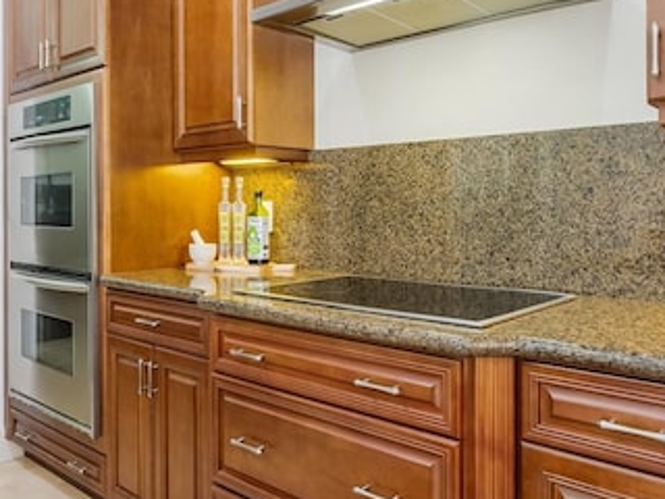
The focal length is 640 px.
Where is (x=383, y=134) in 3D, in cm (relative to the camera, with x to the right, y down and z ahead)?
(18, -42, 225)

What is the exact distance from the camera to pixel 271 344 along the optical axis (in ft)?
5.47

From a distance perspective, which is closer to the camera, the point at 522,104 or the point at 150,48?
the point at 522,104

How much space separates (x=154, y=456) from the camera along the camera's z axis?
2.17 metres

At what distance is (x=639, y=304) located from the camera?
5.52 ft

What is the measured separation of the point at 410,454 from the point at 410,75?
129cm

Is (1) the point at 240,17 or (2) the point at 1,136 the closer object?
(1) the point at 240,17

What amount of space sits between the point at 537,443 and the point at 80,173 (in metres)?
1.88

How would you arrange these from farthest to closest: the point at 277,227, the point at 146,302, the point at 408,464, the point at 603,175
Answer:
the point at 277,227, the point at 146,302, the point at 603,175, the point at 408,464

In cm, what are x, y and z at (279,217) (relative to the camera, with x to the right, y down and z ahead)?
(-22, -14, 258)

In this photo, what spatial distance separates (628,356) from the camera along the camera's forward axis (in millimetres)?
1162

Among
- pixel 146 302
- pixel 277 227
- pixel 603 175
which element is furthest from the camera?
pixel 277 227

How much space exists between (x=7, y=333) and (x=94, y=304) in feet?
2.75

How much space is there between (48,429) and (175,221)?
1009mm

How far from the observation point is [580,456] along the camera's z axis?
4.09 feet

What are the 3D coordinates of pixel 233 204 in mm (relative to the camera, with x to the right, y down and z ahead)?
(-404, -187, 2554)

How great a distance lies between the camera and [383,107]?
2.25 meters

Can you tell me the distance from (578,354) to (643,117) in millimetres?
821

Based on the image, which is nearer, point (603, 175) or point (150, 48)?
point (603, 175)

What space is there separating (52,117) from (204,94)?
2.17 feet

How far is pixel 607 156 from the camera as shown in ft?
5.78

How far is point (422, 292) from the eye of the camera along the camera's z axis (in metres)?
1.92

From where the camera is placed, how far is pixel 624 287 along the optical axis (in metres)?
1.76
